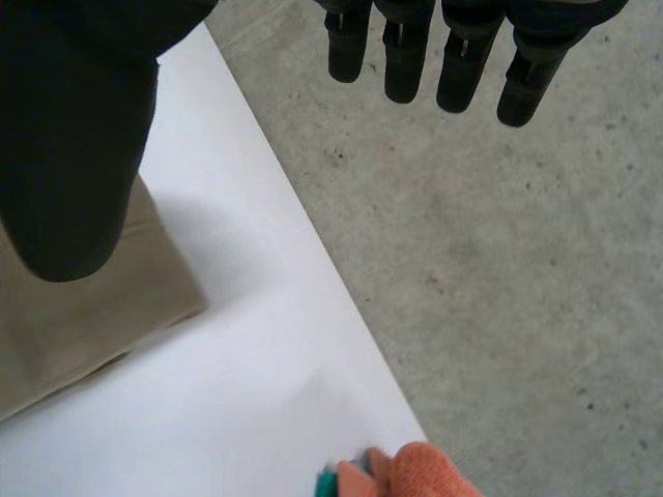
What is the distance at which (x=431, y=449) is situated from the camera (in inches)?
11.12

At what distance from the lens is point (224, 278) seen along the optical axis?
0.277 meters

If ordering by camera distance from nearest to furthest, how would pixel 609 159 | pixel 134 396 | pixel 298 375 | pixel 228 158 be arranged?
pixel 134 396, pixel 298 375, pixel 228 158, pixel 609 159

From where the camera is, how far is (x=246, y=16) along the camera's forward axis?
0.540m

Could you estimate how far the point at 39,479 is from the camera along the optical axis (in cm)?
12.5

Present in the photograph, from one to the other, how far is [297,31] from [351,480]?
1.671ft

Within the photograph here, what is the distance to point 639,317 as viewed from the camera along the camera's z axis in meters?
0.484

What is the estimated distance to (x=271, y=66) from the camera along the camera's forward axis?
54.2 cm

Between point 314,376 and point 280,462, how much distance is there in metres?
0.099

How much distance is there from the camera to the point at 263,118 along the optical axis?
0.553 metres

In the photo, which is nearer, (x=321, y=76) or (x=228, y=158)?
(x=228, y=158)

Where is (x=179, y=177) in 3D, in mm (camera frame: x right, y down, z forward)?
(-104, -48, 287)

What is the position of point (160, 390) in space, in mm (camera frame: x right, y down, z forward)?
(-75, 65, 182)

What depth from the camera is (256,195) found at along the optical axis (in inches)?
16.10

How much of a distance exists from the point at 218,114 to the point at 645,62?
1.546 feet

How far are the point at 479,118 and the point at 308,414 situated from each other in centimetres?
39.5

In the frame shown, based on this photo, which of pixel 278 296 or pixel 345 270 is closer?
pixel 278 296
